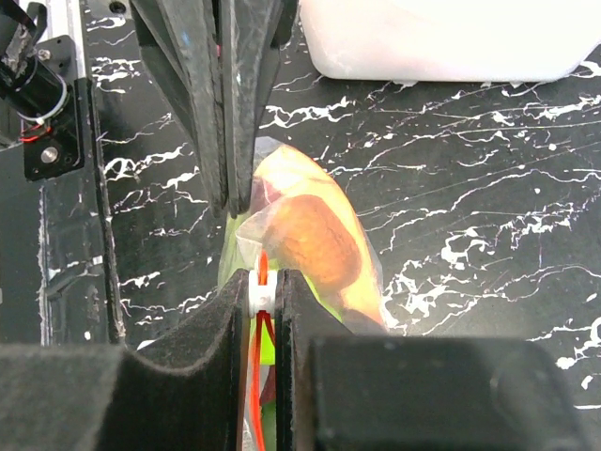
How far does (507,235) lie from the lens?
37.1cm

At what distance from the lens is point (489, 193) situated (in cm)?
38.5

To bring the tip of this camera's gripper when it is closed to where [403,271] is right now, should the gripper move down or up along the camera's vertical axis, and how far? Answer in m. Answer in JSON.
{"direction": "down", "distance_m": 0.023}

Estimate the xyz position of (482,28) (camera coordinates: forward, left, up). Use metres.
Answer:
(0.339, -0.149, 0.162)

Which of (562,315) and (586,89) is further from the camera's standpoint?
(586,89)

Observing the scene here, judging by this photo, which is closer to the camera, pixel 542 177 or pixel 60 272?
pixel 542 177

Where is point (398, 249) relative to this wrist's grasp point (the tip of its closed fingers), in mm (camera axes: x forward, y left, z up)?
(230, -103, -3)

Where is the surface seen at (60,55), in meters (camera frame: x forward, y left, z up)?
(0.501, 0.302, 0.213)

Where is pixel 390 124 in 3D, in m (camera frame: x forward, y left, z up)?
(0.421, -0.091, 0.103)

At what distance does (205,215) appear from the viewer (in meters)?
0.413

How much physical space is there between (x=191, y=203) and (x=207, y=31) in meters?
0.326

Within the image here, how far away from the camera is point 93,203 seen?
43.5 cm

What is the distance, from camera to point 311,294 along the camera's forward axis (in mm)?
115

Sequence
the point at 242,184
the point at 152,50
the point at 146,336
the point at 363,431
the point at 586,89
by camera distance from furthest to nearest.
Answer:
1. the point at 586,89
2. the point at 146,336
3. the point at 152,50
4. the point at 242,184
5. the point at 363,431

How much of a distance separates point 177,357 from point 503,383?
0.186ft

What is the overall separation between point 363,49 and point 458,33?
82mm

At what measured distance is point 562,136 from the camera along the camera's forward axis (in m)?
0.394

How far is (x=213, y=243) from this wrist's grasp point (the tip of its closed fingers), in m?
0.264

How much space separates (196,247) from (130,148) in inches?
5.79

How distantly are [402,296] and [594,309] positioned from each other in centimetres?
15.6

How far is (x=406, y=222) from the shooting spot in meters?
0.386

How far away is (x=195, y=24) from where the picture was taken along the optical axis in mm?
107

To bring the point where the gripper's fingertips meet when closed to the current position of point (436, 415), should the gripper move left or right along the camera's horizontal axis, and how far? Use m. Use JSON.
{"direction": "right", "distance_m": 0.023}

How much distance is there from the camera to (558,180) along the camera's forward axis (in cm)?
38.1

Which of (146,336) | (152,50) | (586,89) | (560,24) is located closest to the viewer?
(152,50)

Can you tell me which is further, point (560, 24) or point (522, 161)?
point (522, 161)

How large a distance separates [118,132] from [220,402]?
46.2 centimetres
